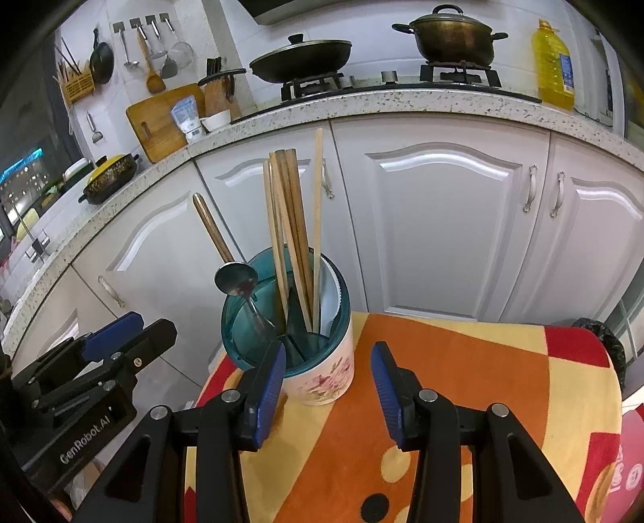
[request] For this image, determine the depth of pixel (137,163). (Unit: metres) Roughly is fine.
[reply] 0.70
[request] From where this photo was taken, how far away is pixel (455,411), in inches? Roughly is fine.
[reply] 3
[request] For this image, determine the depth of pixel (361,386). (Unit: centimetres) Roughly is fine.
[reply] 27
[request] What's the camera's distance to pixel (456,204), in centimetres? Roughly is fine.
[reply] 45
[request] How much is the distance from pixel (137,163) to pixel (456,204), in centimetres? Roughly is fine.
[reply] 111
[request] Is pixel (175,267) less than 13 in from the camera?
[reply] no
